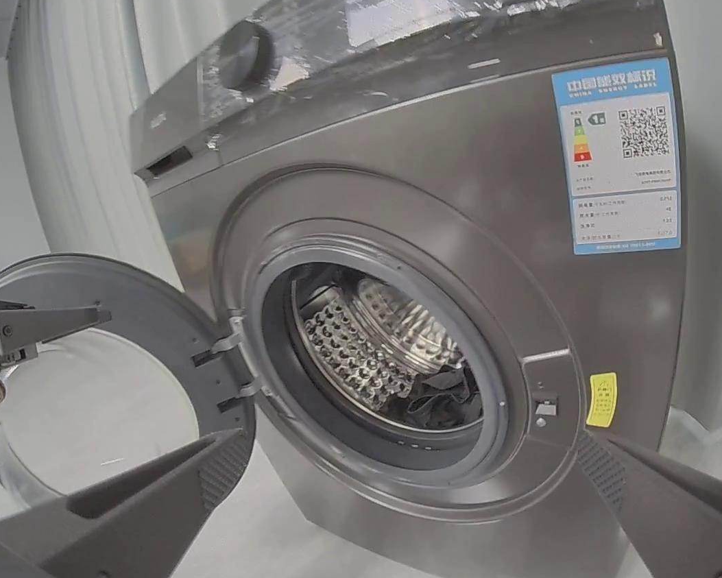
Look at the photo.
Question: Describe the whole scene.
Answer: A dark grey front-loading washing machine stands with its round door swung open to the left, showing a shiny metal drum with some dark fabric inside. A blue and white energy label and a small yellow sticker are on its front. Dark gripper fingers reach in from the edges, and pale curtain-like material hangs behind.

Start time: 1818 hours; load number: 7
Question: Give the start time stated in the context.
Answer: 1818 hours

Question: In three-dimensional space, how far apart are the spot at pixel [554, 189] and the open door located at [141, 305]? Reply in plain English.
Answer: The distance is about 46 cm.

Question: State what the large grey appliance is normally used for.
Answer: Washing clothes

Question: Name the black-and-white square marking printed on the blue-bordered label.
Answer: A QR code

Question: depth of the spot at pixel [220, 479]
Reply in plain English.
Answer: Depth: 9 cm.

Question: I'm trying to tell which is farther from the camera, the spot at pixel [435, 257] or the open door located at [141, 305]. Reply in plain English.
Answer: The more distant is the open door located at [141, 305].

